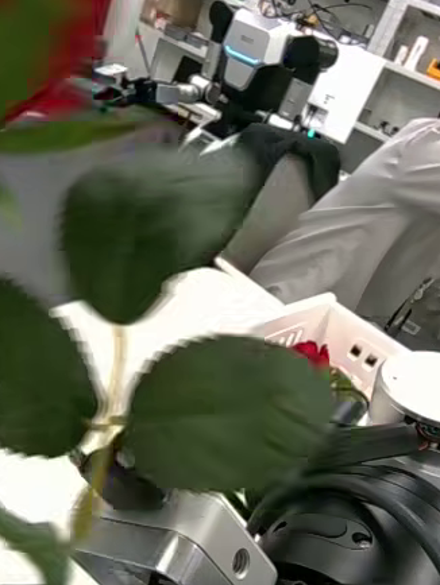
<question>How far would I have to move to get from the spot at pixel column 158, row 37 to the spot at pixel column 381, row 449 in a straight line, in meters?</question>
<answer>6.576 meters</answer>
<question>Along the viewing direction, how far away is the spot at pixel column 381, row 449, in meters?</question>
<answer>0.213 meters</answer>
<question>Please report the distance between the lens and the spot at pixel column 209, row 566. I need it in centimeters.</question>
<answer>11.7 centimeters</answer>
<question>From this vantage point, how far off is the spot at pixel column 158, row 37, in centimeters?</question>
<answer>607.2 centimeters</answer>
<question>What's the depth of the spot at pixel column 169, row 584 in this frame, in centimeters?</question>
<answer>11.2 centimeters</answer>
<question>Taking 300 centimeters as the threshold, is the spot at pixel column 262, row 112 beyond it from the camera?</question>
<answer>no</answer>
